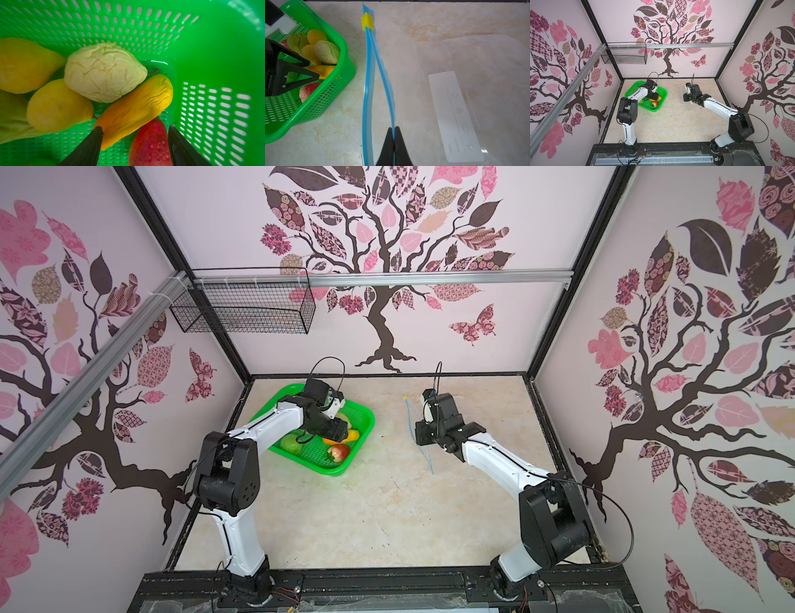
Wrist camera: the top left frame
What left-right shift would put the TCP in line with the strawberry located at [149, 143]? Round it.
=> Should be 2 centimetres right.
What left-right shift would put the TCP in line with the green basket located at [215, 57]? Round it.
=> Should be 8 centimetres right.
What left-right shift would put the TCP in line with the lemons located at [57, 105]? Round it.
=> Should be 8 centimetres left.
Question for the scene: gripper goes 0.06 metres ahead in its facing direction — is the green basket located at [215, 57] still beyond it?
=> no
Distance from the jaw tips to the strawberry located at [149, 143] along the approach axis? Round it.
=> Approximately 1 centimetre.
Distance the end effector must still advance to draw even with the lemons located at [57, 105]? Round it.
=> Roughly 1 centimetre.
